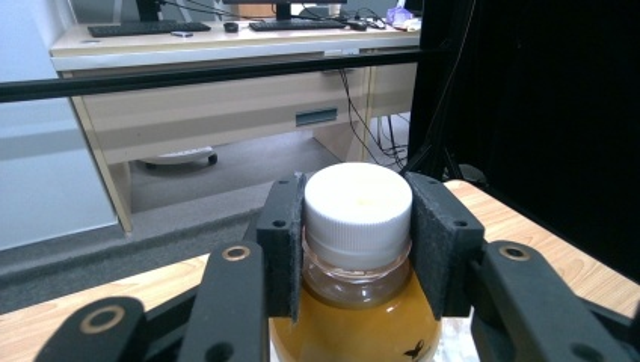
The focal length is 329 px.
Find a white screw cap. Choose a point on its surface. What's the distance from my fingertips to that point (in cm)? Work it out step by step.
Where the fingertips would meet: pixel (348, 202), depth ≈ 11.4 cm
White screw cap: pixel (358, 204), depth ≈ 8.2 cm
Ahead = object depth - fingertip depth = 8.2 - 11.4 = -3.2 cm
Right of the fingertips ≈ 0.0 cm
Down from the fingertips ≈ -0.2 cm
Distance = √(ahead² + right² + down²) = √((-3.2)² + 0.0² + (-0.2)²) = 3.2 cm
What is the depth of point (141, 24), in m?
1.367
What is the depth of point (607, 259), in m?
1.187
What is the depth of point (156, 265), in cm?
123.7
